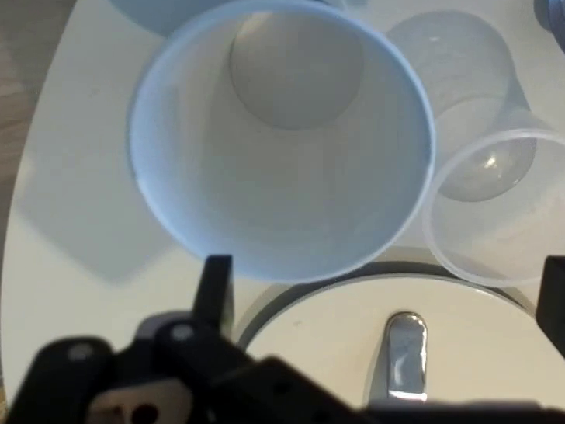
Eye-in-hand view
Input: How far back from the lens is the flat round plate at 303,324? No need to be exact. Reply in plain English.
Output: Somewhere near 13in.
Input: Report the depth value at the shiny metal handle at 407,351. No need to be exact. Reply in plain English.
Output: It's about 12in away.
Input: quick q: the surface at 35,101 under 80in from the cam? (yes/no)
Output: yes
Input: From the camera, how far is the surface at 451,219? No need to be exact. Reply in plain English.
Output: The surface at 451,219 sits about 12in away.
